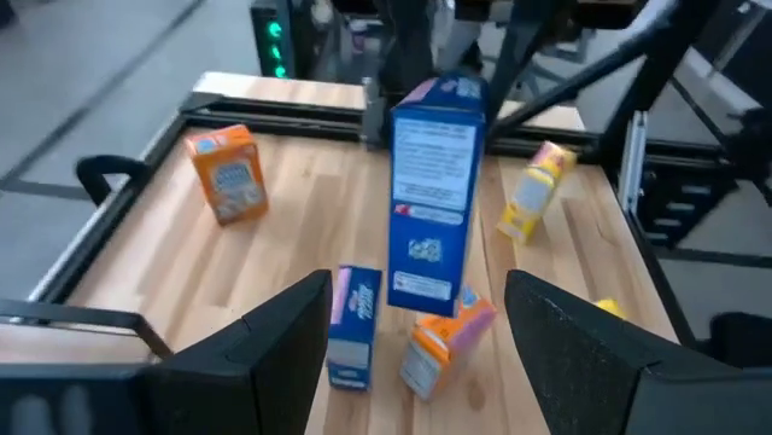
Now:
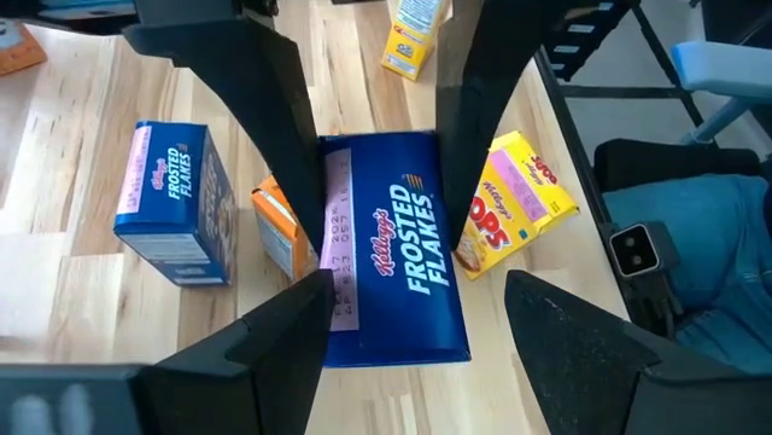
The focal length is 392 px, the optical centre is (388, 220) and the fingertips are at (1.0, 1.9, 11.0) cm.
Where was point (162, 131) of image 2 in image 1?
[356, 272]
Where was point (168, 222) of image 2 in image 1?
[355, 334]
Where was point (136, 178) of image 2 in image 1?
[339, 301]
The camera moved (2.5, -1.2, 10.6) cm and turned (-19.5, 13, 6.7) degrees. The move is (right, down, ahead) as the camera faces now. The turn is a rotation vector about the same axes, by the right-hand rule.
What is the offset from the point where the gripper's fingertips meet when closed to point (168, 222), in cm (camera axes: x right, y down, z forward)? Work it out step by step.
Same point in image 1: (355, 334)
Lens distortion: small
With the camera's turn undone = (355, 334) rotated by (19.5, -13, -6.7) degrees = (271, 207)
Disparity in x = 271 - 168 = 103 px
Pixels from centre = 271 - 388 = -117 px
Depth = (focal length × move right - pixels from centre × move ahead) / disparity = (392 × 2.5 - (-117) × 10.6) / 103 = (980 - (-1240.2)) / 103 = 2220.2 / 103 = 21.6 cm
Right of the camera ≈ -12.3 cm
Down from the camera ≈ 0.1 cm
Offset = (right, down, depth) - fingertips = (-12.3, 0.1, 21.6) - (1.0, 1.9, 11.0) = (-13.3, -1.8, 10.6) cm
Between the fingers? no
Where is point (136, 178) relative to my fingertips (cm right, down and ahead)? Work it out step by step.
Same point in image 1: (339, 301)
Lens distortion: small
With the camera's turn undone = (339, 301) rotated by (19.5, -13, -6.7) degrees = (248, 177)
Disparity in x = 248 - 136 = 112 px
Pixels from centre = 248 - 388 = -140 px
Depth = (focal length × move right - pixels from centre × move ahead) / disparity = (392 × 2.5 - (-140) × 10.6) / 112 = (980 - (-1484)) / 112 = 2464 / 112 = 22.0 cm
Right of the camera ≈ -14.3 cm
Down from the camera ≈ -2.4 cm
Offset = (right, down, depth) - fingertips = (-14.3, -2.4, 22.0) - (1.0, 1.9, 11.0) = (-15.3, -4.3, 11.0) cm
Between the fingers? no
